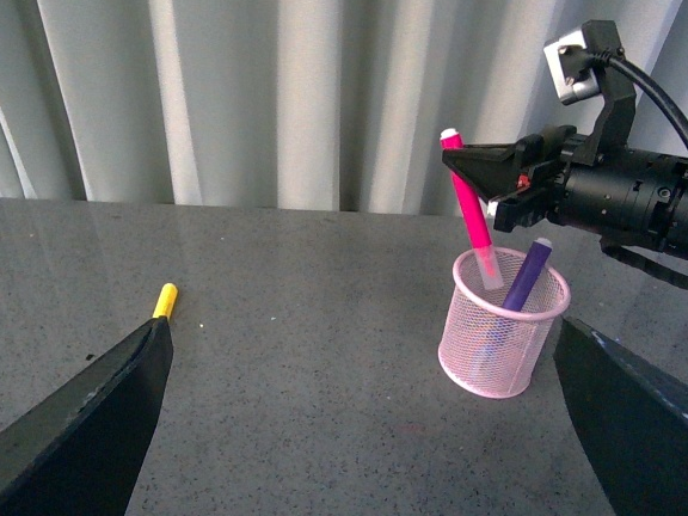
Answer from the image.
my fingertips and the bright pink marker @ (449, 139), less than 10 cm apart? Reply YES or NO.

NO

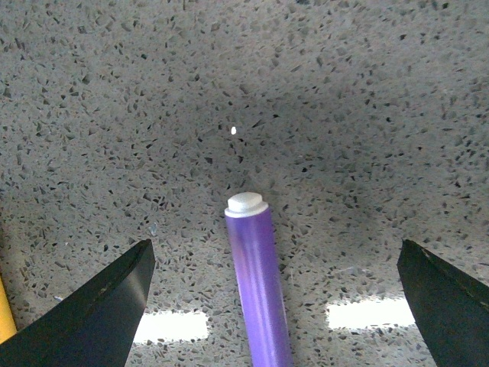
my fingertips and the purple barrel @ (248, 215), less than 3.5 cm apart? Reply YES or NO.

YES

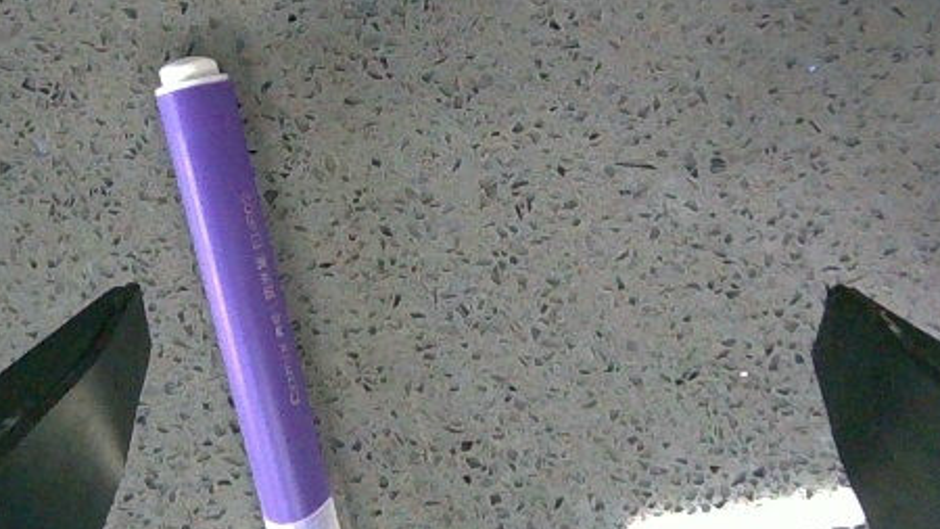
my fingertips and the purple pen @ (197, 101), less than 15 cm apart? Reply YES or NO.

YES

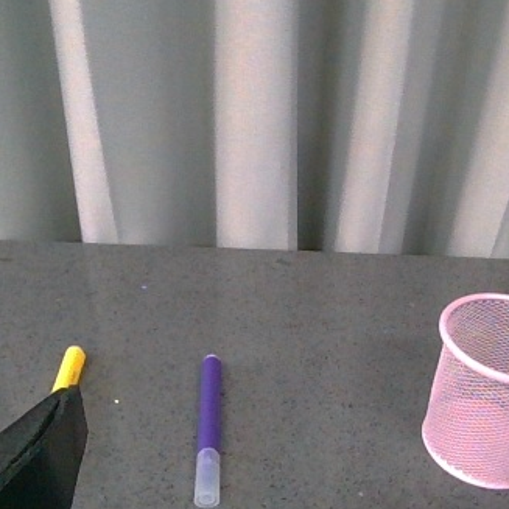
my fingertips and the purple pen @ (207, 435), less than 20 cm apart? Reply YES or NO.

NO

